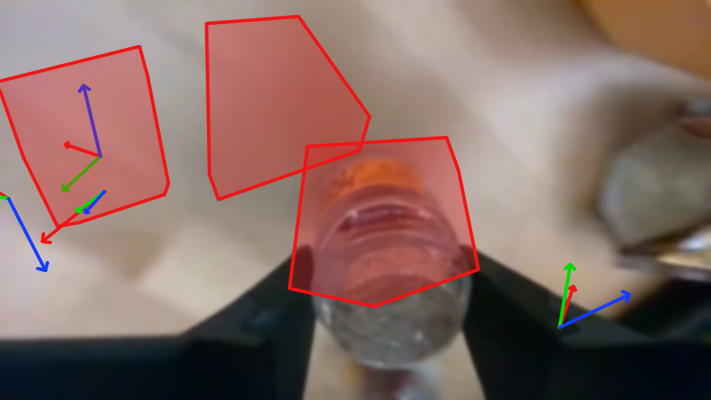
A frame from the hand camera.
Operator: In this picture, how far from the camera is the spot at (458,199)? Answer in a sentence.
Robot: Measured from the camera, the spot at (458,199) is 162 millimeters away.
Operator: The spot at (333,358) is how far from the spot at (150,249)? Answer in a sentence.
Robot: The segment joining the spot at (150,249) and the spot at (333,358) has a length of 102 millimeters.
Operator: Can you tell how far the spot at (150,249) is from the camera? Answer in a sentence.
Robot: The spot at (150,249) appears at a camera distance of 163 millimeters.
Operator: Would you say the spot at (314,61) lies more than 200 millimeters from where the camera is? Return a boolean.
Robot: false
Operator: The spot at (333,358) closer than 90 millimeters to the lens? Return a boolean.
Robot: false
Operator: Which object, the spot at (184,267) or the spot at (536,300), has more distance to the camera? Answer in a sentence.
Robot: Ranking the spot at (184,267) and the spot at (536,300) by depth, the farther comes out as the spot at (184,267).
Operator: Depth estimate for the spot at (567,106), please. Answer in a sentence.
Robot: From the lens, the spot at (567,106) is about 146 millimeters away.
